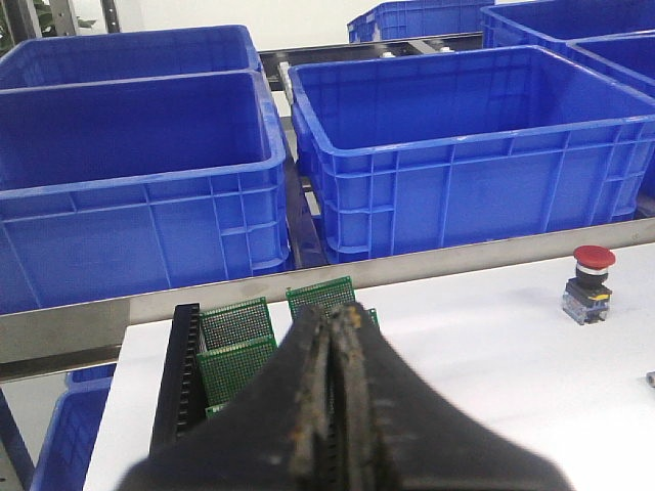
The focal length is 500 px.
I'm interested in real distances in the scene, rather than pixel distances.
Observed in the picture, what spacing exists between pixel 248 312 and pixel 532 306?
12.57 inches

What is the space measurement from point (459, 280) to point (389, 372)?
1.806 feet

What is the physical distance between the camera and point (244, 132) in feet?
2.615

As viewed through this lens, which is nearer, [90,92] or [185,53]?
[90,92]

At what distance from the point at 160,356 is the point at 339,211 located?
0.243 m

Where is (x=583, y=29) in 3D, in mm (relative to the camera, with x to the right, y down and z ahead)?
(575, -436, 1139)

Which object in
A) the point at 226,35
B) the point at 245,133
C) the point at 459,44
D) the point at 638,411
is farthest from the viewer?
the point at 459,44

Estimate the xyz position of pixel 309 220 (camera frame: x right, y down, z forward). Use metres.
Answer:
(-0.025, -0.003, 0.669)

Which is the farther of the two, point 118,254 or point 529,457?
point 118,254

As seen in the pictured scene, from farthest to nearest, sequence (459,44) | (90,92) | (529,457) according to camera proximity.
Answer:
1. (459,44)
2. (90,92)
3. (529,457)

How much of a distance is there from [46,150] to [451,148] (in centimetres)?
59.1

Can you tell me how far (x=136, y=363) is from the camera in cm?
50.9

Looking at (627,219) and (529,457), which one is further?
(627,219)

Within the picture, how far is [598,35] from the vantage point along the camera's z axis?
3.772ft

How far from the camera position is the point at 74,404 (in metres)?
0.918

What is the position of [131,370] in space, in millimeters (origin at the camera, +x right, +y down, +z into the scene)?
(-195, 147, 500)

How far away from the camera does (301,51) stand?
1391 millimetres

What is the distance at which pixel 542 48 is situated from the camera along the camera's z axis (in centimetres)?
81.2

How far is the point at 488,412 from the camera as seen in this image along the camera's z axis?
1.408ft

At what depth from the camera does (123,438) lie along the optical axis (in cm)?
42.6

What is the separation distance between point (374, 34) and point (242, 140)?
122.0 centimetres

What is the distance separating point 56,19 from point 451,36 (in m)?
1.078

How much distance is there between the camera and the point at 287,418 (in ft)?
0.228
